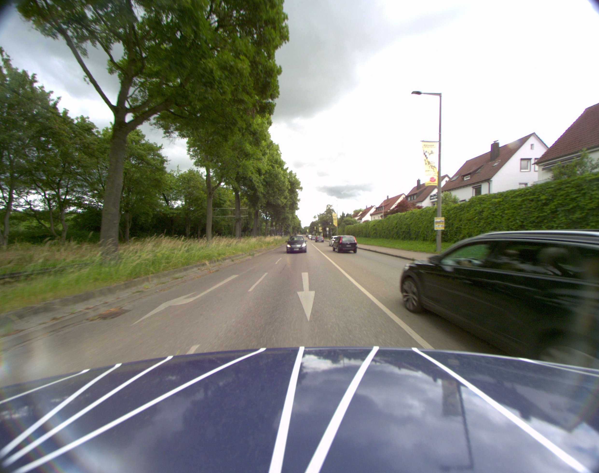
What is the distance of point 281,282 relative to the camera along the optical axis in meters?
7.86

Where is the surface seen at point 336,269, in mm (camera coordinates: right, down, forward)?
(1709, 1535, 10051)

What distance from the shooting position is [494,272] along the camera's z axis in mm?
2534

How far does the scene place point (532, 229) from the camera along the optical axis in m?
10.5

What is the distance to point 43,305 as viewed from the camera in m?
4.48

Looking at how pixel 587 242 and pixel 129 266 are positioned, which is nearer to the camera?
pixel 129 266

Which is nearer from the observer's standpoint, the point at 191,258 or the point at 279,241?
the point at 191,258

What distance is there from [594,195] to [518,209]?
2.99 meters

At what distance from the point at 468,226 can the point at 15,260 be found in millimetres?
27688

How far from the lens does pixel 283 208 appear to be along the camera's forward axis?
30132 mm

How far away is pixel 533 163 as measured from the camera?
2549 centimetres

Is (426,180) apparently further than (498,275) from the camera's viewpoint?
Yes

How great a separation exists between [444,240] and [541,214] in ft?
23.4

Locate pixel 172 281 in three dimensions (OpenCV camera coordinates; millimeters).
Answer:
(-4518, 1615, 7897)

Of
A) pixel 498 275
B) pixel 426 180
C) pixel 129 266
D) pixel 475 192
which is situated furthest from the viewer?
pixel 475 192

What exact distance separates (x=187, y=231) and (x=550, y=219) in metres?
45.4

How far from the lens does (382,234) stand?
102ft

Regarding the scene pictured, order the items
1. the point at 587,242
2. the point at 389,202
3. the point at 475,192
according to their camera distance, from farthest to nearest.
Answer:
the point at 389,202 > the point at 475,192 > the point at 587,242

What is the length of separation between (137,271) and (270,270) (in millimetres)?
5133

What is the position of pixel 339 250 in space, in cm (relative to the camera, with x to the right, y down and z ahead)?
(333, 114, 1812)

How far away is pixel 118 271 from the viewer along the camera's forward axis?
6.45m

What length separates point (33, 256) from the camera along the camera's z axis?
45.1 feet

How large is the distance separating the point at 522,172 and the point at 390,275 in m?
29.4
